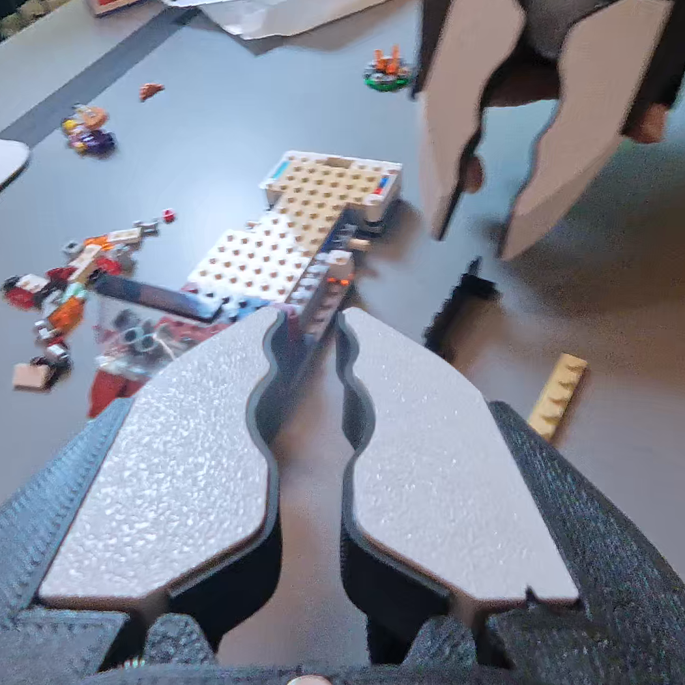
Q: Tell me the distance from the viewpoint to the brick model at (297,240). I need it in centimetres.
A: 23.7 centimetres
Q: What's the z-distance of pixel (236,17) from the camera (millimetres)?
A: 430 millimetres
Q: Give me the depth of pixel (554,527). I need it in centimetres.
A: 7.4 centimetres
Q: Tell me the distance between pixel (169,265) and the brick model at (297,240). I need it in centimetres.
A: 7.6 centimetres
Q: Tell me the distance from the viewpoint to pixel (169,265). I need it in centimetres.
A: 26.7 centimetres
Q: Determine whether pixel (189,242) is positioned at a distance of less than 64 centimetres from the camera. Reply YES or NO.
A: YES
